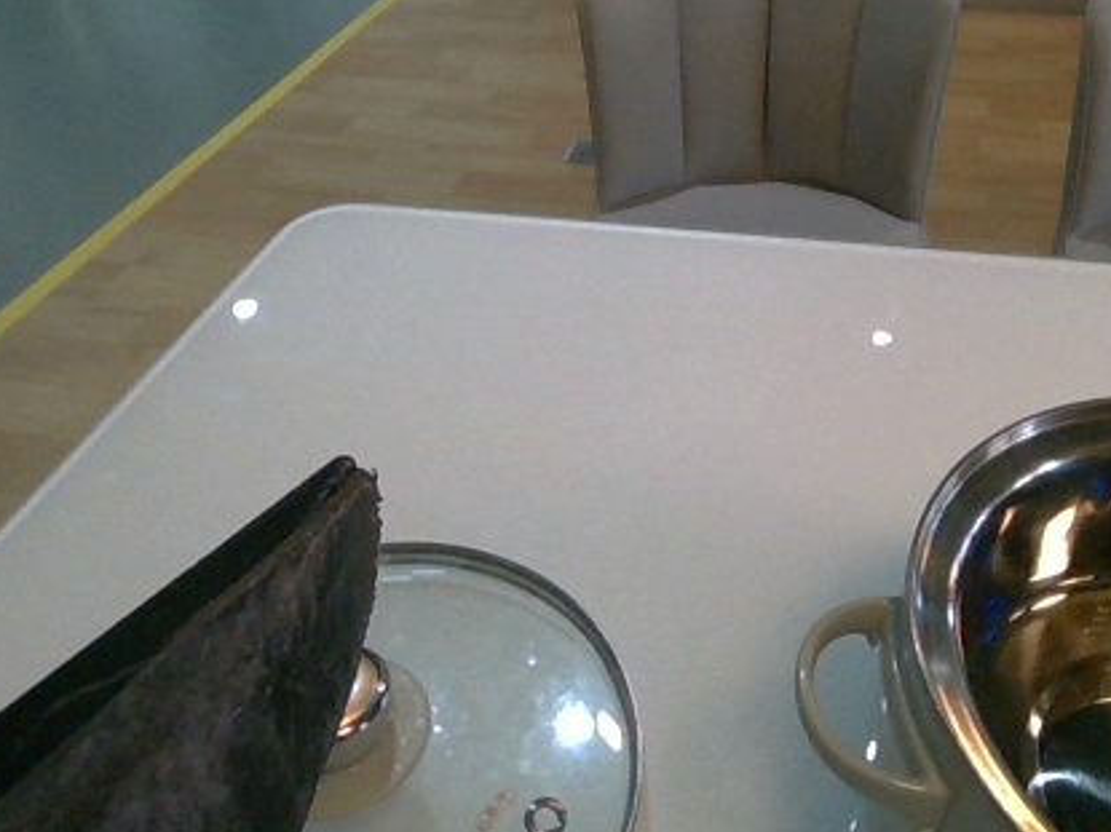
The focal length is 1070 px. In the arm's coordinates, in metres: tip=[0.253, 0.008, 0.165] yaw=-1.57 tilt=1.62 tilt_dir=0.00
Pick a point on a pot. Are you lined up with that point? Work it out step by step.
Pot: pixel (981, 520)
Spot straight below the gripper: below the picture
Offset right in the picture ≈ 0.097 m
Offset up in the picture ≈ 0.230 m
Picture right, in the arm's axes = (cos(yaw), sin(yaw)) = (cos(-1.57), sin(-1.57)) = (0.001, -1.000)
Picture up, in the arm's axes = (-sin(yaw), cos(yaw)) = (1.000, 0.001)
Move = offset right × picture right + offset up × picture up = 0.097 × (0.001, -1.000) + 0.230 × (1.000, 0.001) = (0.230, -0.097) m
New position = tip + move = (0.253, 0.008) + (0.230, -0.097) = (0.483, -0.089) m
Length of the move = √(0.230² + (-0.097)²) = 0.250 m
Lined up (within 0.02 m)? 0.250 ≥ 0.02, so no
